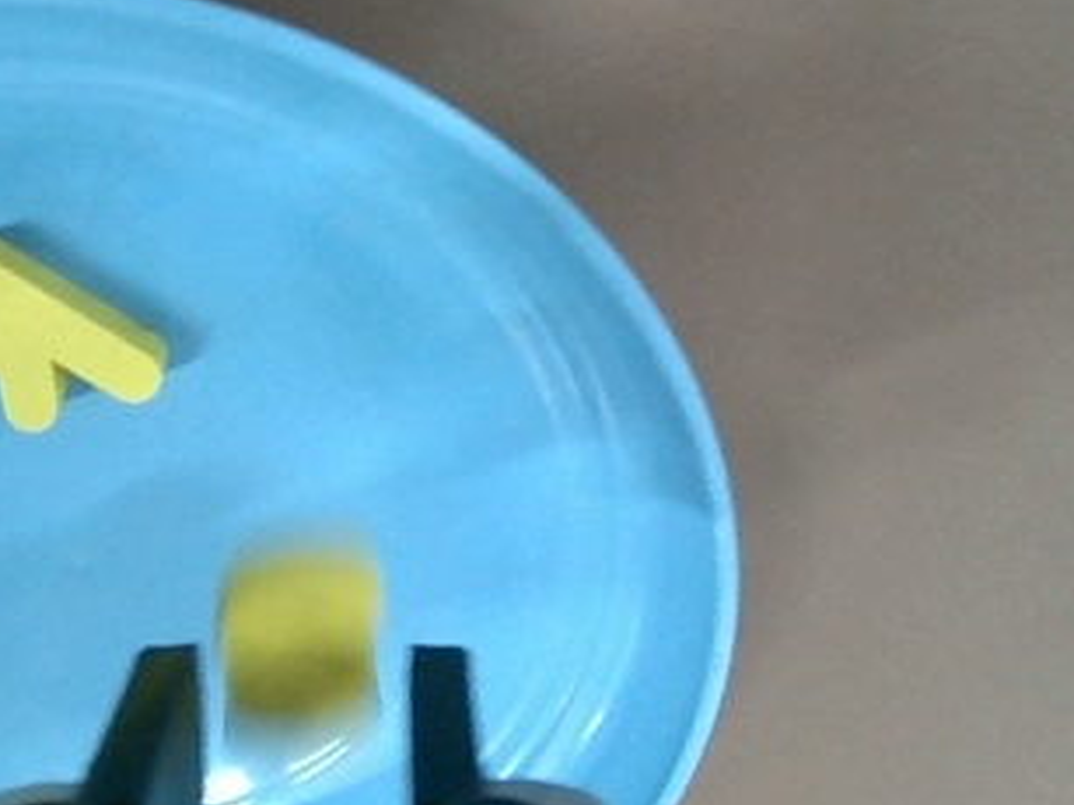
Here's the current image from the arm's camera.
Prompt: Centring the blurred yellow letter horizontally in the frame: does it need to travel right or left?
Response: Right

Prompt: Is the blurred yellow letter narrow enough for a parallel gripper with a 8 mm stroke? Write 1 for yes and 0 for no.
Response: 0

